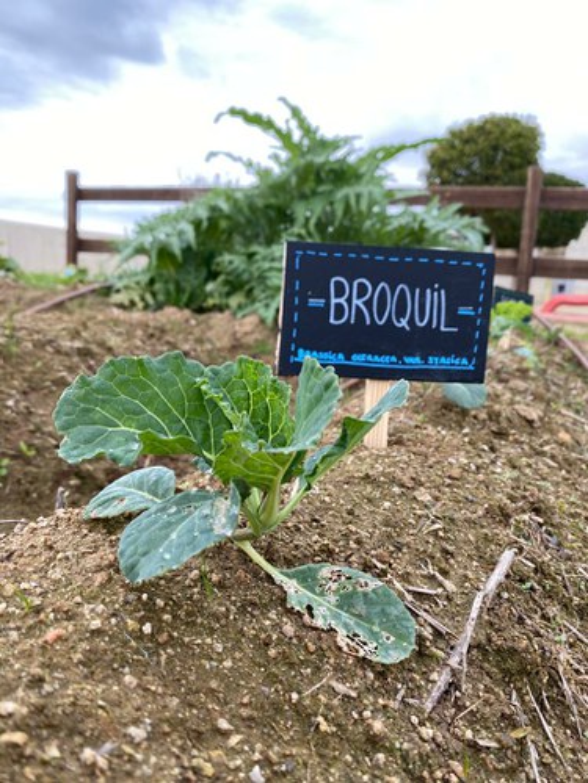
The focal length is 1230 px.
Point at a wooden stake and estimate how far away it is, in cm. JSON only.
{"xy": [369, 403], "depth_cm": 97.1}
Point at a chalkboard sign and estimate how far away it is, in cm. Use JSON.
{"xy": [386, 312], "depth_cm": 95.7}
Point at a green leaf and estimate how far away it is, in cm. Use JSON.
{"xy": [140, 411], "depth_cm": 73.2}
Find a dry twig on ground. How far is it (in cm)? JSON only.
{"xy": [469, 630], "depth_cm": 74.2}
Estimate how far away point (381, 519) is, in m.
0.820
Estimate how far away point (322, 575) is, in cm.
72.3
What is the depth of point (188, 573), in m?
0.725
